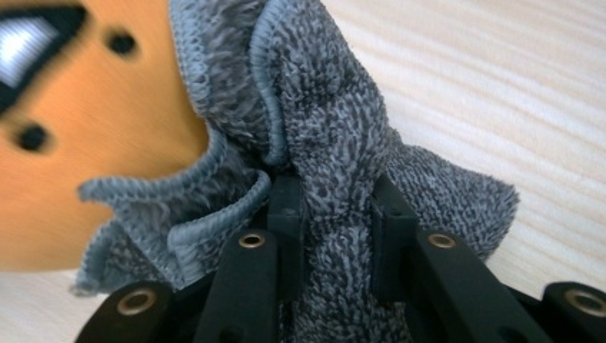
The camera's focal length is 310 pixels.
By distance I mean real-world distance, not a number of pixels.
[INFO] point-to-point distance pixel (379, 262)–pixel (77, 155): 8 centimeters
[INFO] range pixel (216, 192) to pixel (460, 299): 7 centimeters
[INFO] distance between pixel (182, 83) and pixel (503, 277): 14 centimeters
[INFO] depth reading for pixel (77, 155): 8 centimeters
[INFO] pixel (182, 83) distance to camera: 8 centimeters
